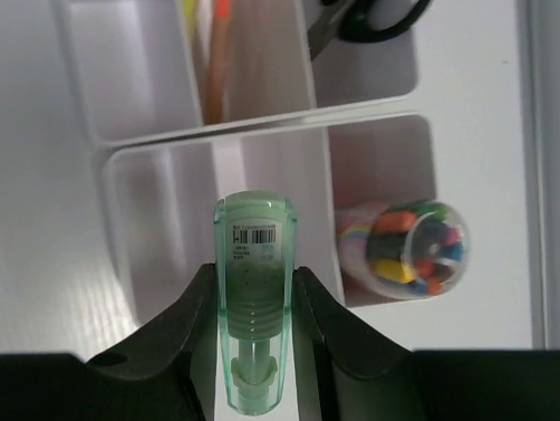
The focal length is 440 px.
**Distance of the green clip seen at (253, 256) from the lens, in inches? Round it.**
about 5 in

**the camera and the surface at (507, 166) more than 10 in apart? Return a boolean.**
true

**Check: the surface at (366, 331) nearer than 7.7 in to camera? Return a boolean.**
true

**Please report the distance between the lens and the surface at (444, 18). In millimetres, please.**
about 389 mm

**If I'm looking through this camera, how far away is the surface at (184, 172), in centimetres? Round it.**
about 29 cm

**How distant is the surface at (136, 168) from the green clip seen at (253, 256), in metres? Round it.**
about 0.17 m

